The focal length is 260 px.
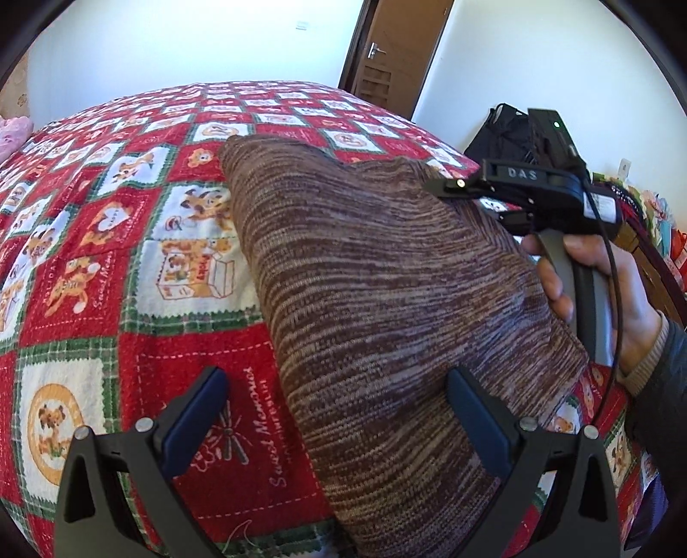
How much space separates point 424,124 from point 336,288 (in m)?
2.769

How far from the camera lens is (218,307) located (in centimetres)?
12.8

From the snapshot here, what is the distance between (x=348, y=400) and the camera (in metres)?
0.083

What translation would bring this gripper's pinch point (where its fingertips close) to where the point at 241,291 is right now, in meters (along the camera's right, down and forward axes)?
(-0.051, -0.035, 0.007)

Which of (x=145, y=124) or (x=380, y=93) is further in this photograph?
(x=380, y=93)

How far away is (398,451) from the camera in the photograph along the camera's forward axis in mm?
79

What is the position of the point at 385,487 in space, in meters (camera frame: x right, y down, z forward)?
(0.017, 0.067, 0.071)

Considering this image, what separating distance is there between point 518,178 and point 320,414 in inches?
7.46

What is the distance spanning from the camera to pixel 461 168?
16.05 inches

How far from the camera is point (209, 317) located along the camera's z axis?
12.3 cm

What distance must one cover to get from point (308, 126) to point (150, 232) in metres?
0.326

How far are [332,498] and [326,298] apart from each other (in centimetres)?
7.5

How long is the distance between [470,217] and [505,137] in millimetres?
1913

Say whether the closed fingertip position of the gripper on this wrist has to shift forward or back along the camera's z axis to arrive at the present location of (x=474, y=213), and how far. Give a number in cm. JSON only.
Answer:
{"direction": "forward", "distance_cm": 5.3}

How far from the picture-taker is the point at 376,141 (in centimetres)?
38.3

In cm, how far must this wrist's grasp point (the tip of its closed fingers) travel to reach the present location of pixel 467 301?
7.8

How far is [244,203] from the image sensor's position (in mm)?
129

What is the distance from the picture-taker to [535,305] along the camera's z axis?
0.146 metres

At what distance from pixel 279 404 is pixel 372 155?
1.112 ft

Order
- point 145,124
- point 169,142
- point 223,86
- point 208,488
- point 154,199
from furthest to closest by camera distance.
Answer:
point 223,86 > point 145,124 > point 169,142 > point 154,199 > point 208,488

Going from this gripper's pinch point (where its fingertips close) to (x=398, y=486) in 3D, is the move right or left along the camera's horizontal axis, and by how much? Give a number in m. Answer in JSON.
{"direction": "right", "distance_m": 0.022}

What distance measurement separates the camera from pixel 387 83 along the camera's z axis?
5.543 feet

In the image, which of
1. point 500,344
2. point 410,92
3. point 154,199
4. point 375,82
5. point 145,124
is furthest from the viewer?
point 410,92

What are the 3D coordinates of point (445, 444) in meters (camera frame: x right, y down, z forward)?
(0.044, 0.061, 0.086)

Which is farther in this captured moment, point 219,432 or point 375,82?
point 375,82

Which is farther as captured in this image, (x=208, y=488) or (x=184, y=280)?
(x=184, y=280)

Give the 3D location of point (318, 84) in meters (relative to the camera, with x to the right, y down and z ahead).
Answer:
(-0.071, -0.846, 0.819)
